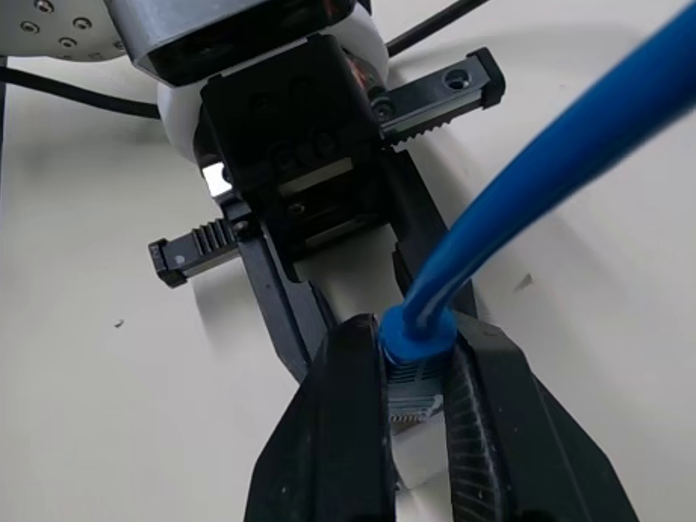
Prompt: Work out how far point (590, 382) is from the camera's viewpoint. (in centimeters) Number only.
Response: 15.6

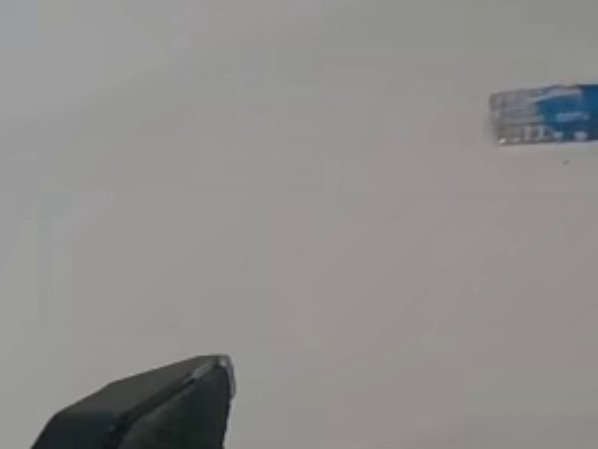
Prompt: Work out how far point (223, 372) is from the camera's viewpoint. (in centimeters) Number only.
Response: 10.2

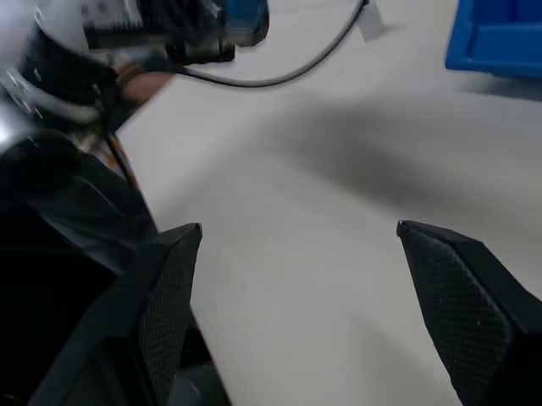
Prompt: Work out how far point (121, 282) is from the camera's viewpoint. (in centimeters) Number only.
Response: 6.7

